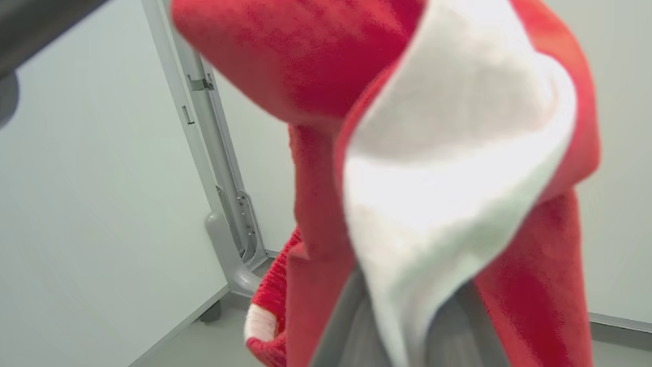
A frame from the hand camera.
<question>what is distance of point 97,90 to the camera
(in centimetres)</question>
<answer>65.5</answer>
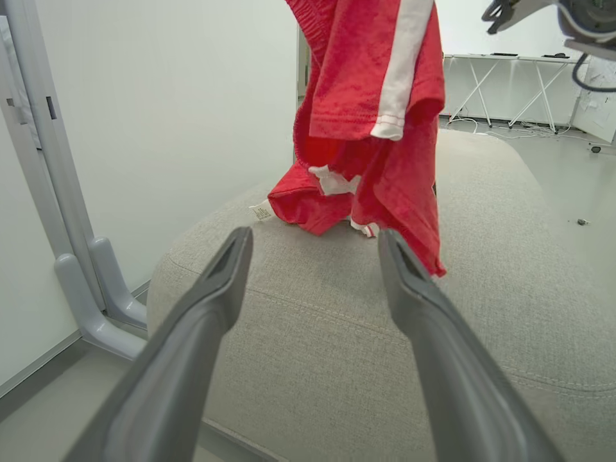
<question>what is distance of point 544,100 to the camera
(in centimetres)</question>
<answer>303.6</answer>
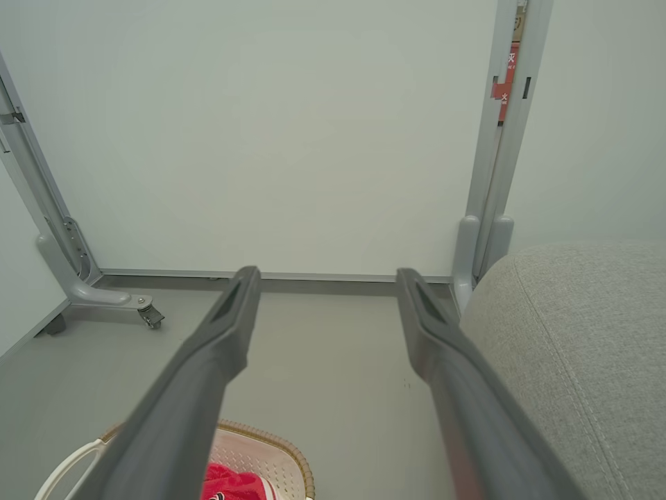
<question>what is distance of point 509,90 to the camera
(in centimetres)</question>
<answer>60.4</answer>
